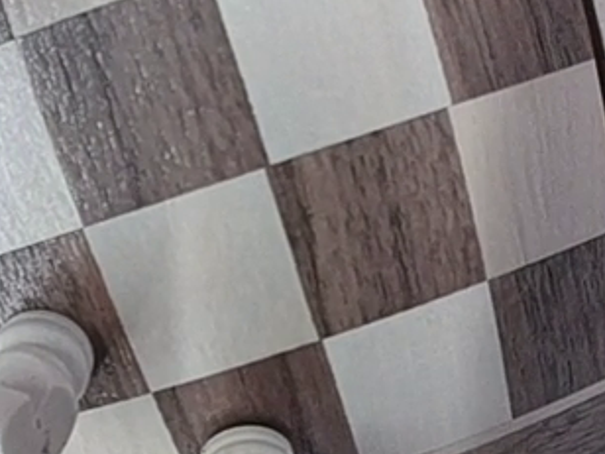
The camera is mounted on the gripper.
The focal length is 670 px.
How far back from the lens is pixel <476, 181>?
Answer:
approx. 10.7 cm
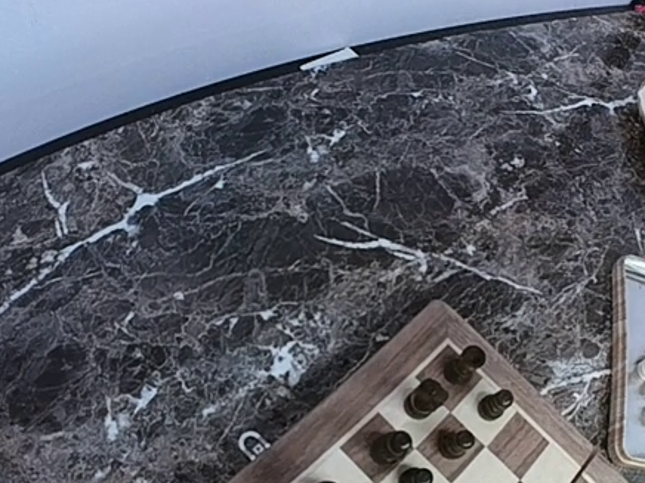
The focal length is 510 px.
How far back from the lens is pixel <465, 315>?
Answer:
approx. 33.9 cm
